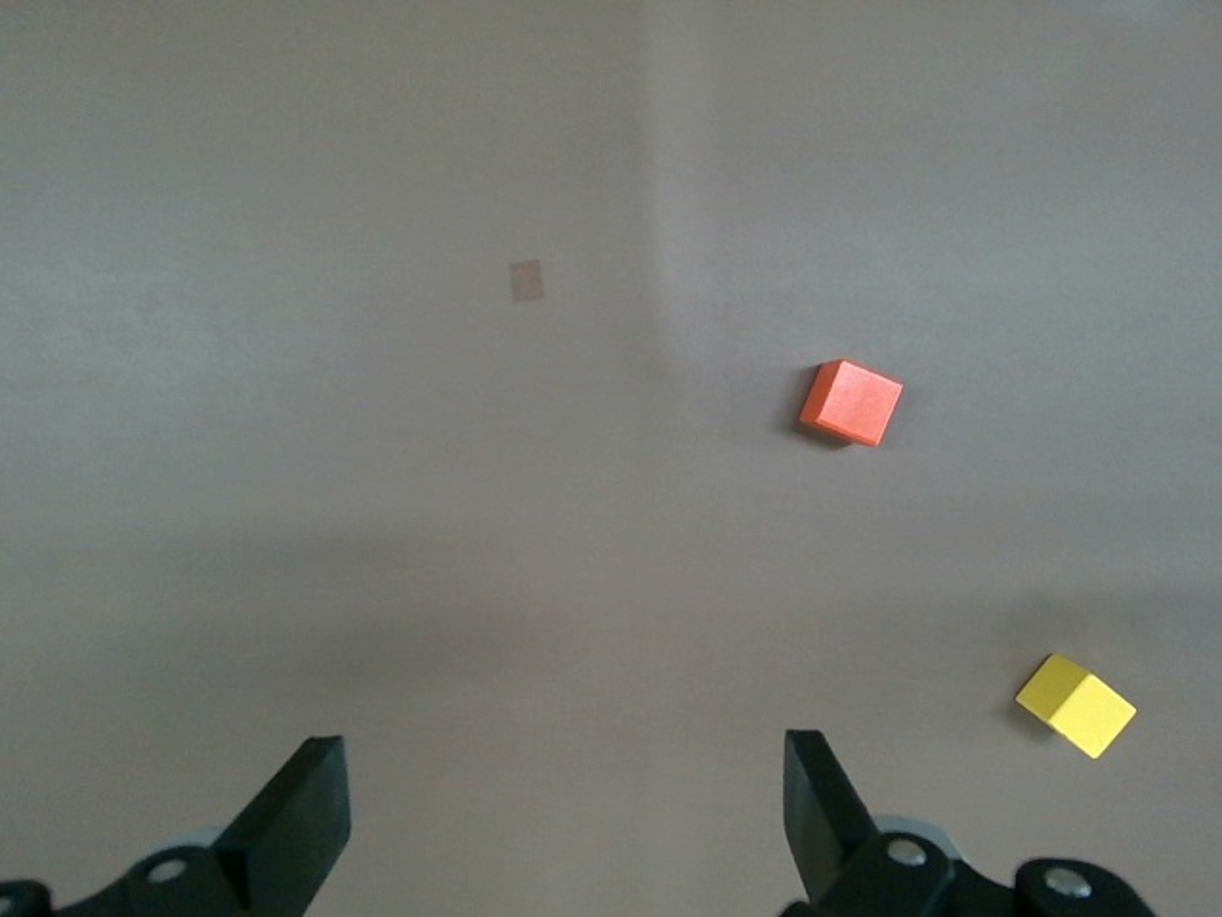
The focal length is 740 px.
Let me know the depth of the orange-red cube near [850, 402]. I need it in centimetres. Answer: 52.8 centimetres
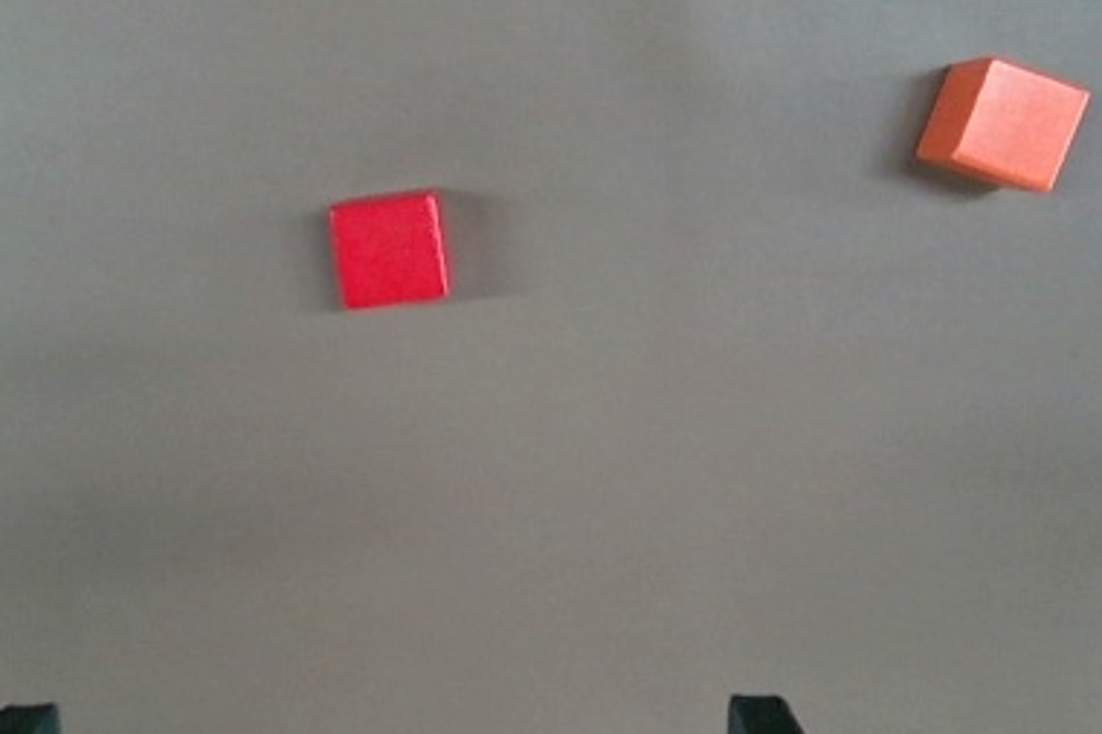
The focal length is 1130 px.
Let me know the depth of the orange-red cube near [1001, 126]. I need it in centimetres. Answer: 50.8 centimetres
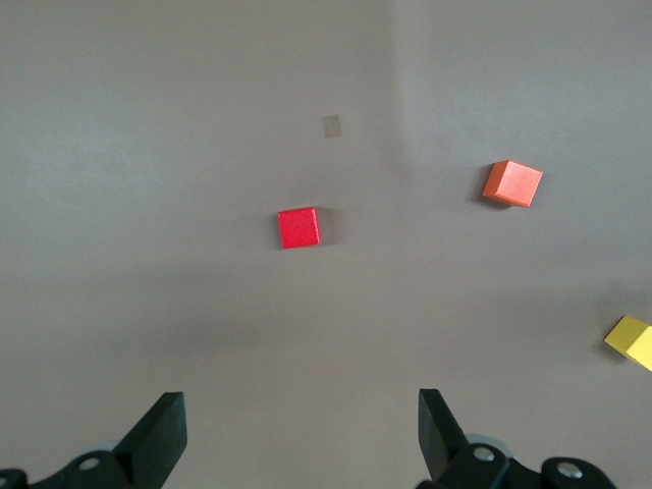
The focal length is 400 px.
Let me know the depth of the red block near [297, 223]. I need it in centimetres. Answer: 52.7 centimetres
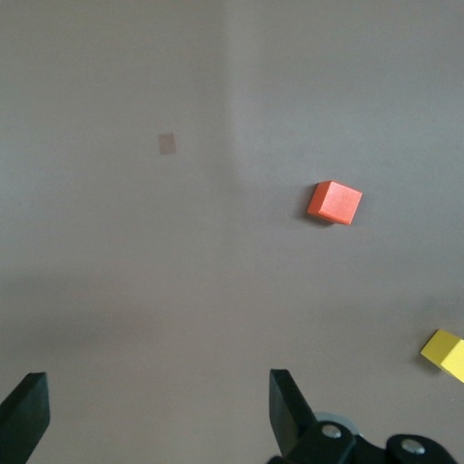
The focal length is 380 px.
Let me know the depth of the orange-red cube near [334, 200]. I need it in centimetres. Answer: 52.0 centimetres
